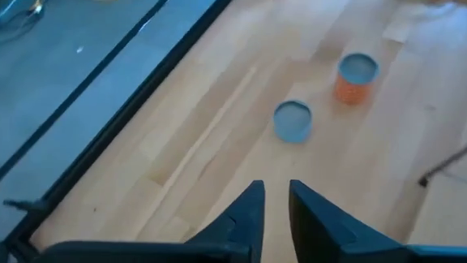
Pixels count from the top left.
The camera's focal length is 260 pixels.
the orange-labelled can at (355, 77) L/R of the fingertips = right
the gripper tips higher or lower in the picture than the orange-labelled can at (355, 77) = lower
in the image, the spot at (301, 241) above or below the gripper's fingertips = below
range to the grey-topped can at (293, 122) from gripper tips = 339 millimeters
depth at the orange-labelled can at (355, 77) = 428 millimeters
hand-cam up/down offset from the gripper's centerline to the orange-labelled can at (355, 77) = up 15 millimeters
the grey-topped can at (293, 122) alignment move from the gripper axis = right 60 millimeters, then down 58 millimeters
